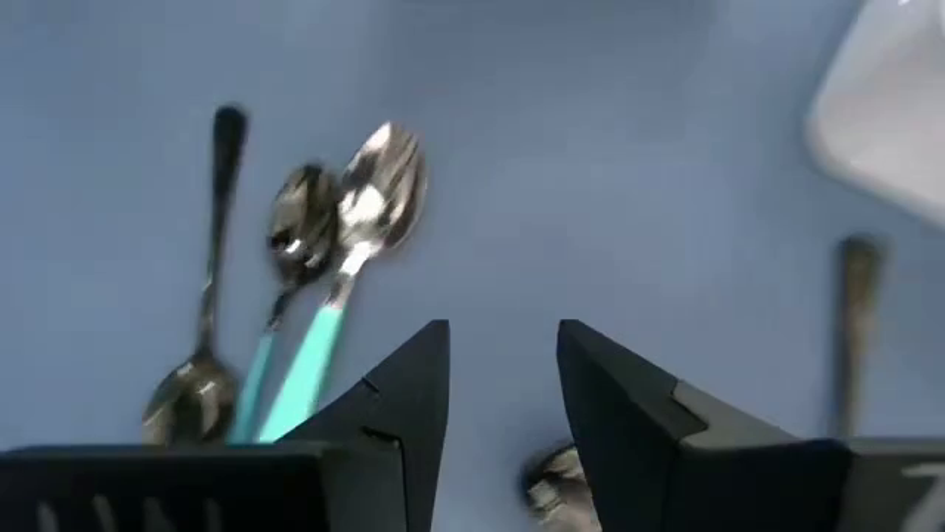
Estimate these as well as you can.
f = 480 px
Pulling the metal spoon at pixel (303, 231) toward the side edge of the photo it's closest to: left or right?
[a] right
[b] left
[b]

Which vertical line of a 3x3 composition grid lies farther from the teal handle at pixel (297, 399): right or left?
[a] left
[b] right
[b]

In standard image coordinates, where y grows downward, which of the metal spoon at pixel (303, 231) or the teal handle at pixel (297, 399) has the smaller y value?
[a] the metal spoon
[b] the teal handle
[a]

